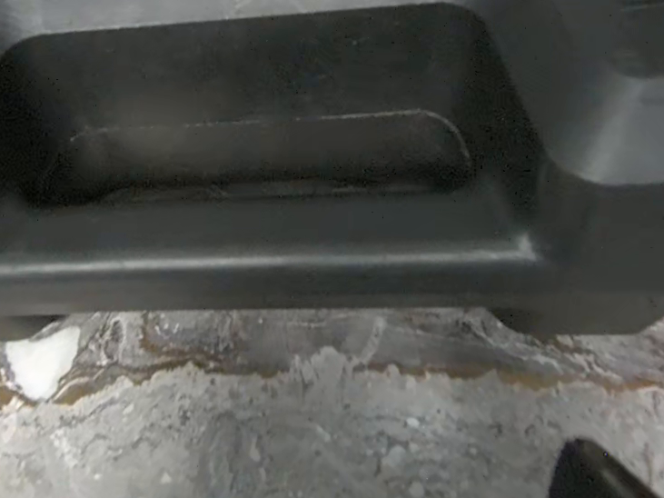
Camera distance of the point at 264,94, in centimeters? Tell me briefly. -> Estimated at 15.1 cm.
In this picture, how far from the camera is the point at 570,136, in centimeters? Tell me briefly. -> About 10.7 cm from the camera.
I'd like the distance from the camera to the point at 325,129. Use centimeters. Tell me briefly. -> Around 15.8 cm.
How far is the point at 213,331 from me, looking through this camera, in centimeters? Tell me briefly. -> 17.3 cm, roughly.
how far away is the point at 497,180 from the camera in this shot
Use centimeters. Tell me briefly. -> Maybe 12.9 cm.
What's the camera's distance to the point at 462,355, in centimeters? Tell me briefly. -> 16.8 cm, roughly.
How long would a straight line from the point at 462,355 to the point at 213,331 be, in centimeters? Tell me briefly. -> Close to 6.6 cm.
